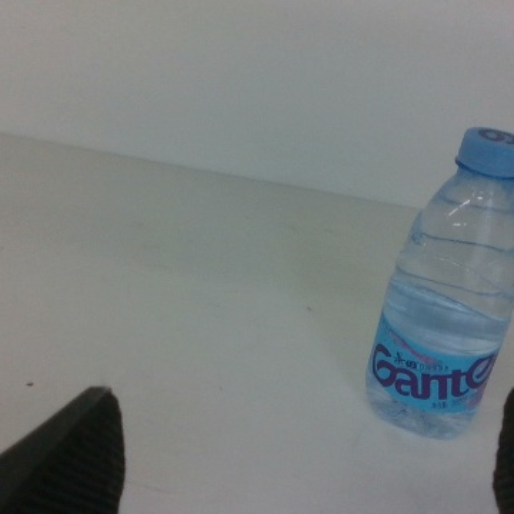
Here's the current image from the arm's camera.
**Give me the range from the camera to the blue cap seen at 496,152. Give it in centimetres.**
Looks like 29.0 cm.

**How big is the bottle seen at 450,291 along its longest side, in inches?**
That's around 6.5 in.

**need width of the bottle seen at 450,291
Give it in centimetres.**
About 5.9 cm across.

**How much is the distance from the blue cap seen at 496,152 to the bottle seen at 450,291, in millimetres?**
71 mm

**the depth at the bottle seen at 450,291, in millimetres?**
The bottle seen at 450,291 sits about 316 mm away.

